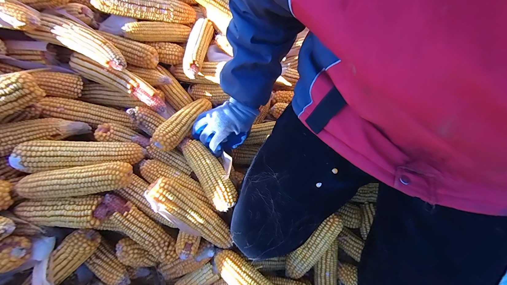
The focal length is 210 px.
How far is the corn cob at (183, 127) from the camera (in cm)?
49.9
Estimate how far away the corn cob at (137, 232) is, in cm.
42.2
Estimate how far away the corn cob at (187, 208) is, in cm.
41.7
